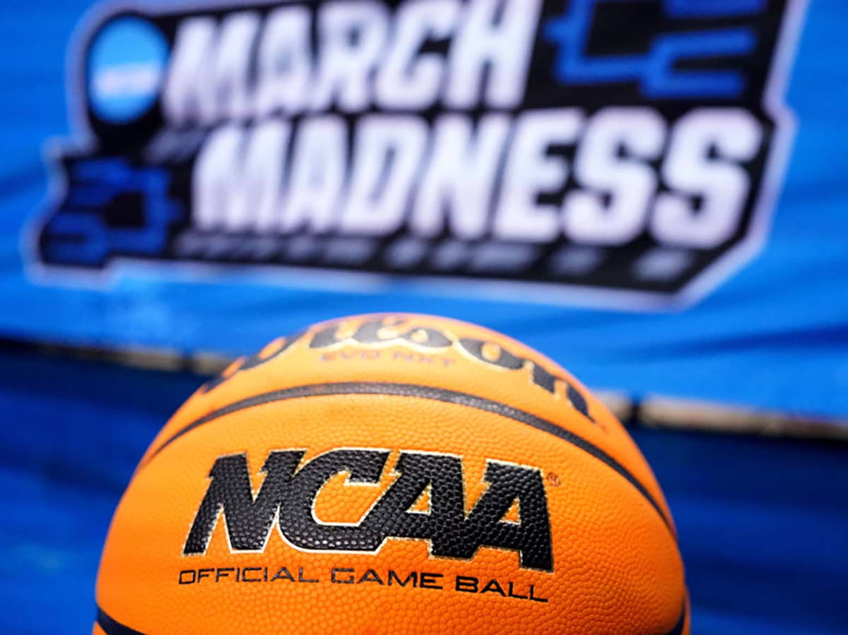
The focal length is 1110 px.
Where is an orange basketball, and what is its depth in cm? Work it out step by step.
Position in the image: (391, 496)
Endpoints: (124, 496), (662, 496)
Apparent size = 662 − 124 = 538 px
Actual size ≈ 21.8 cm
Distance from the camera = focal length × actual size / apparent size = 1110 × 21.8 / 538 = 45.0 cm
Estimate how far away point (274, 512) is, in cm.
43.7
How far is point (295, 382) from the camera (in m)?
0.486
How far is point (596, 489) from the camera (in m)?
0.462
